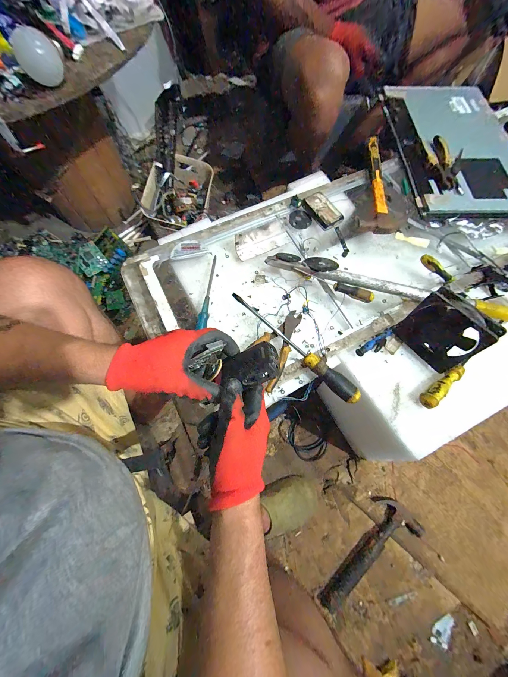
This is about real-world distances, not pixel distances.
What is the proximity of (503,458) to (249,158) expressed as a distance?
1.429 meters

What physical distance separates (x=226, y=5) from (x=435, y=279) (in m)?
1.566

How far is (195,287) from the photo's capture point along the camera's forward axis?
1.653ft

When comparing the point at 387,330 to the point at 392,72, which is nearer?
the point at 387,330

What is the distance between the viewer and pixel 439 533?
60.4 centimetres

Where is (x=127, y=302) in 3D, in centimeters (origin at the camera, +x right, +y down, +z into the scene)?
(-44.0, -12.5, 81.2)

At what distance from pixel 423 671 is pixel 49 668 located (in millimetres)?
850

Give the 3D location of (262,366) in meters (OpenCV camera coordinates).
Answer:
(0.011, 0.035, 0.292)

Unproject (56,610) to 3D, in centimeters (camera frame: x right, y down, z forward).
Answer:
(-15.5, 21.4, 18.4)

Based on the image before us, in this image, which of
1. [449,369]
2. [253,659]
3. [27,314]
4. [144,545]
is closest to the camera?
[253,659]

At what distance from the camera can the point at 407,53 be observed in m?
0.779

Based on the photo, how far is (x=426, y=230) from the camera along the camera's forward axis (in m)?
0.575

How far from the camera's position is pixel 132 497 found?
286 millimetres

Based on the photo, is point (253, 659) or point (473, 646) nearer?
point (253, 659)

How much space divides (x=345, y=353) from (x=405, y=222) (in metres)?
0.382

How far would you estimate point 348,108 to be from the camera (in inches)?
35.01

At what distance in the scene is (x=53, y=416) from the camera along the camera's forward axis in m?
0.346

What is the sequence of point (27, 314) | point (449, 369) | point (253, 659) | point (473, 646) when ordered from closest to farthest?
1. point (253, 659)
2. point (27, 314)
3. point (449, 369)
4. point (473, 646)

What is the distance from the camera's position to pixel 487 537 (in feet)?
1.985

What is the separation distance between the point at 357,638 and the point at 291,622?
47.6 centimetres

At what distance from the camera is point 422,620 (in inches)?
22.06

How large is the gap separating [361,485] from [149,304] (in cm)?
71.0
